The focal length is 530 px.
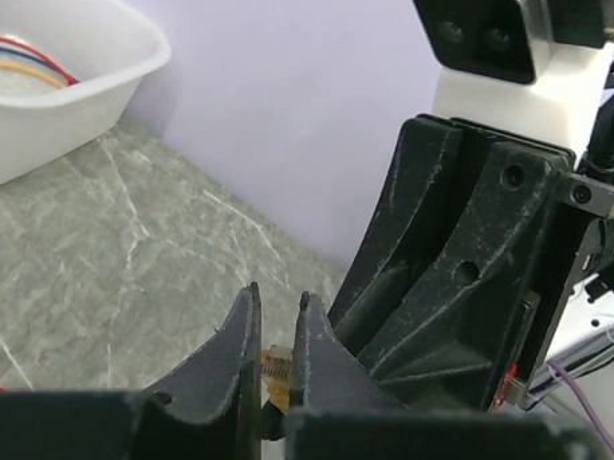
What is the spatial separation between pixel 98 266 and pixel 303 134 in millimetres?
345

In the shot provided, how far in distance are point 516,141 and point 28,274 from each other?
1.644ft

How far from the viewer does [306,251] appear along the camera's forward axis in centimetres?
81.0

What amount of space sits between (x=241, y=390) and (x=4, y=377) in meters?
0.46

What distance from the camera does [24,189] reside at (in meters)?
0.59

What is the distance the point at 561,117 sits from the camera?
0.17m

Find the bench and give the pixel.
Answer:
[83, 251]

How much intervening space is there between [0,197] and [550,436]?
64.1 cm

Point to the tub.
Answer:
(16, 90)

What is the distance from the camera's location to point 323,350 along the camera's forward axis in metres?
0.10

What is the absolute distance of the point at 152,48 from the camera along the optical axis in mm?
693

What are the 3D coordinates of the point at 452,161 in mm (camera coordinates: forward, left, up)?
(186, -52, 24)

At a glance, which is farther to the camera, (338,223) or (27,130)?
(338,223)

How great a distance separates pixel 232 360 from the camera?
3.69 inches

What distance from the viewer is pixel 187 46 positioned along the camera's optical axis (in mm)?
751

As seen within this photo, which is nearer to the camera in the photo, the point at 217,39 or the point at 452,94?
the point at 452,94

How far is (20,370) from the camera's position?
0.46 metres

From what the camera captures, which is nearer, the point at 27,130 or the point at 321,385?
the point at 321,385

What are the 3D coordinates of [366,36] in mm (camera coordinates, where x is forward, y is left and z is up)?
(682, -77, 250)
